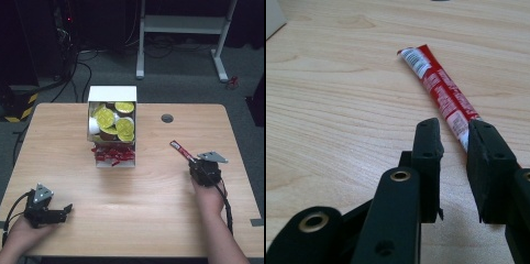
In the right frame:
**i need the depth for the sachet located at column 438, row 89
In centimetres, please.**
15.8 centimetres

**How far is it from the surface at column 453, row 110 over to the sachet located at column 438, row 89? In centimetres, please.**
2.5 centimetres

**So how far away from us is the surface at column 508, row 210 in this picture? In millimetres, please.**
76 millimetres

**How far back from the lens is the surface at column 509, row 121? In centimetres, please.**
15.4 centimetres

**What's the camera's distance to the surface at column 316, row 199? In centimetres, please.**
13.7 centimetres

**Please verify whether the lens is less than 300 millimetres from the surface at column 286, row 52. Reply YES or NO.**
YES

